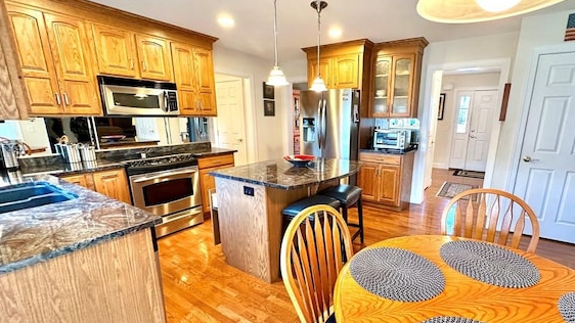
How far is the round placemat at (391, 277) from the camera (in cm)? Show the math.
Endpoints: (350, 262), (444, 288)
True span ≈ 39.8 cm
Span in pixels = sqrt((444 - 350)^2 + (288 - 262)^2) = 98 px
Focal length ≈ 260 px
Depth = focal length * true span / span in pixels = 260 * 39.8 / 98 = 105.6 cm
